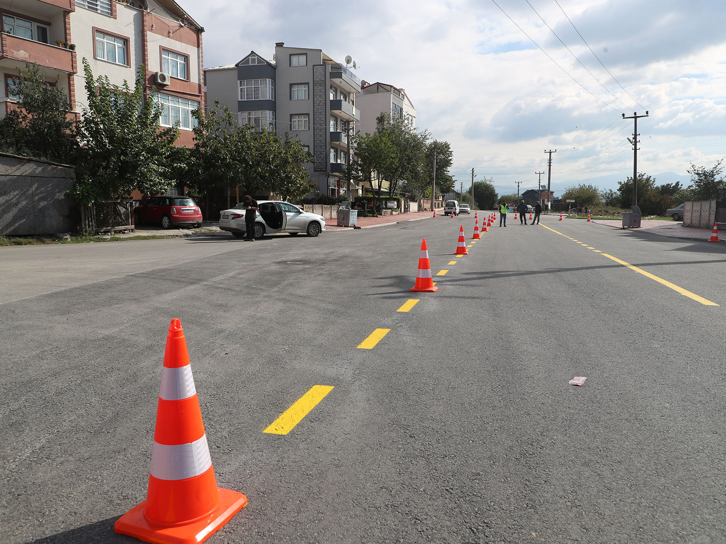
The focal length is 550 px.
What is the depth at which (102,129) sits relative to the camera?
2168cm

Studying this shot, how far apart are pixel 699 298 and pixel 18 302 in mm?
9987

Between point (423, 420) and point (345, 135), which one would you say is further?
point (345, 135)

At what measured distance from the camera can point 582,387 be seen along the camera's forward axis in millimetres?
4261

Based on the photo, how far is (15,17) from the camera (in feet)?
84.3

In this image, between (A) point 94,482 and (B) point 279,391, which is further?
(B) point 279,391

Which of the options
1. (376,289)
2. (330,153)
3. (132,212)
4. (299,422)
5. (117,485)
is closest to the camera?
(117,485)

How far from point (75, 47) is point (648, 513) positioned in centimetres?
3186

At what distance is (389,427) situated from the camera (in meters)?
3.49

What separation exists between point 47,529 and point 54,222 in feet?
70.9

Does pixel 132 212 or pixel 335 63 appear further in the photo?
pixel 335 63

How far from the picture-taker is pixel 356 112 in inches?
2406

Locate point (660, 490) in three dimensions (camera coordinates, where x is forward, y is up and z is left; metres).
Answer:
(2.73, -1.08, -1.47)

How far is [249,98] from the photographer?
173 ft

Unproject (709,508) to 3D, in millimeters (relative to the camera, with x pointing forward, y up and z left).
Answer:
(2572, -1105, -1613)

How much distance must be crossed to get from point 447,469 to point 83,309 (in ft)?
20.1

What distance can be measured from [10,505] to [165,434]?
2.83 ft

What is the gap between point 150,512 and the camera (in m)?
2.42

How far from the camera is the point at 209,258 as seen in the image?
13957 millimetres

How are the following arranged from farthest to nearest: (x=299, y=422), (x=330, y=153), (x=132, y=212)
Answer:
(x=330, y=153), (x=132, y=212), (x=299, y=422)

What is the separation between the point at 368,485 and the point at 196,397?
3.21 feet

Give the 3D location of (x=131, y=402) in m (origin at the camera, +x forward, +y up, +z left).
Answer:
(3.95, -0.95, 1.68)

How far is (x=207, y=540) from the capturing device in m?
2.34
